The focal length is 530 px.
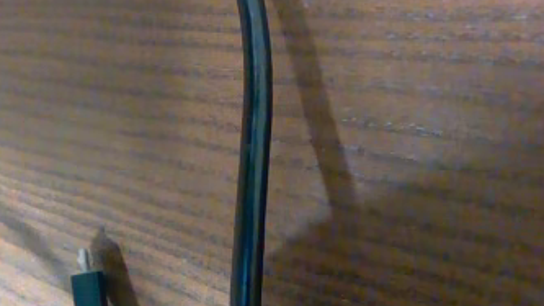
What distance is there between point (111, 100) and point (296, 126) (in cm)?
4.7

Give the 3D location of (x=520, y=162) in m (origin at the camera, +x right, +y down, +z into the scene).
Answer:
(0.037, 0.002, 0.082)

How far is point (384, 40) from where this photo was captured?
0.301 feet

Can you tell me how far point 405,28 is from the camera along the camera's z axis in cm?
9.0

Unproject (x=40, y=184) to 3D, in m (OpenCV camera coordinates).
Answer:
(-0.060, 0.008, 0.132)

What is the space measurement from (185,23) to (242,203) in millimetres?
41

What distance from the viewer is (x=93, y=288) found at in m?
0.12

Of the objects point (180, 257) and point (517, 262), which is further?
point (180, 257)

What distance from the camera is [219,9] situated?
0.11 meters

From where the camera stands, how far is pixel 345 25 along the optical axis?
9.5 centimetres

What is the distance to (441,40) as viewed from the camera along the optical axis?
0.287 ft

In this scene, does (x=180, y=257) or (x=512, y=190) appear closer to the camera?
(x=512, y=190)

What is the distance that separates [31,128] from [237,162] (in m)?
0.06

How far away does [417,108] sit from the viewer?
0.09m

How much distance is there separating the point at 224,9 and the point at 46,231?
0.07 metres

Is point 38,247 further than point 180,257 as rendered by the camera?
Yes

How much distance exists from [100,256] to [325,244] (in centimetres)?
5.8

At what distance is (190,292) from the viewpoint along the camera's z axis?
11.1 centimetres

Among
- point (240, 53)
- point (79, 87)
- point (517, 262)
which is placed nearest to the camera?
point (517, 262)

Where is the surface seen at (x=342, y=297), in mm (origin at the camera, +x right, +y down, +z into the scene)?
(13, 26, 95)

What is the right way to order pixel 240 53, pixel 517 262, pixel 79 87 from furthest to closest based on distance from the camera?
pixel 79 87
pixel 240 53
pixel 517 262

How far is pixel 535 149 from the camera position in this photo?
81mm
